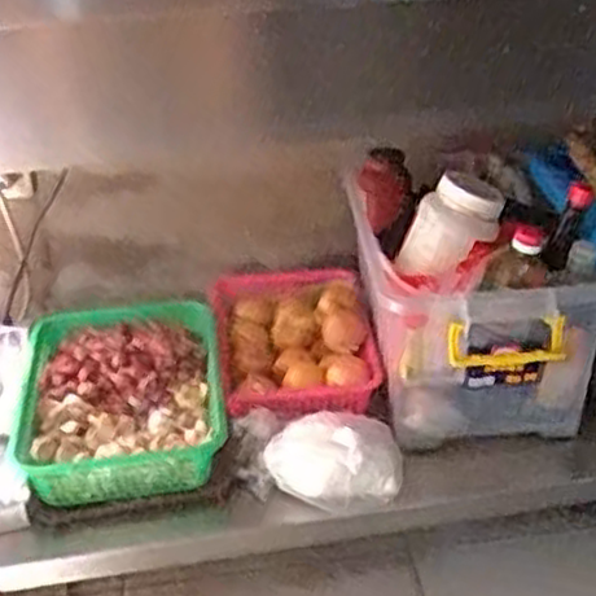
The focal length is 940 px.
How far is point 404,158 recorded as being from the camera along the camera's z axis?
1.34m

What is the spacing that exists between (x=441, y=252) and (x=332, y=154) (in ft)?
0.90

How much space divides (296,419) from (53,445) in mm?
296

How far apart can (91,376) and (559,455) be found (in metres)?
0.63

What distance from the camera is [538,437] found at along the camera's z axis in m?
1.23

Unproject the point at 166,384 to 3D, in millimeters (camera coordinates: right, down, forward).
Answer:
(-175, 115, 1263)

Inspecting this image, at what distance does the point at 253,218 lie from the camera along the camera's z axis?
149.7cm

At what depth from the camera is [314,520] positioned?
115.8 cm

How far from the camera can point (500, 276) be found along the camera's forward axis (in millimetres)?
1162

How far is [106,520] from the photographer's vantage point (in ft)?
3.80

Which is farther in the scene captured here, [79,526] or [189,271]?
[189,271]

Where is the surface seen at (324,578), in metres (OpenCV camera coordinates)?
(0.034, 0.359, 1.207)

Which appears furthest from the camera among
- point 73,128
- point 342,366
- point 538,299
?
point 73,128

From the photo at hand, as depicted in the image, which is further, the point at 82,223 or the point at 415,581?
the point at 82,223

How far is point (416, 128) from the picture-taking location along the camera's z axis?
121.1cm

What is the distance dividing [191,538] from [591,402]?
0.54 m

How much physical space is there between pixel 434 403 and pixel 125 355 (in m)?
0.42

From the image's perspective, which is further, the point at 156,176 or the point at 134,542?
the point at 156,176

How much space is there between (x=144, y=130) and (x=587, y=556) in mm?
901

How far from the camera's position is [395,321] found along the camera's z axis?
1.13 meters

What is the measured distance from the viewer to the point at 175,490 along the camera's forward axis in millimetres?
1162

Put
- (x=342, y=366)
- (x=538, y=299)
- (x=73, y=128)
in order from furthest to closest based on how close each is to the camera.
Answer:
(x=73, y=128), (x=342, y=366), (x=538, y=299)

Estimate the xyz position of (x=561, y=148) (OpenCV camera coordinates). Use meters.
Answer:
(0.365, -0.207, 1.295)
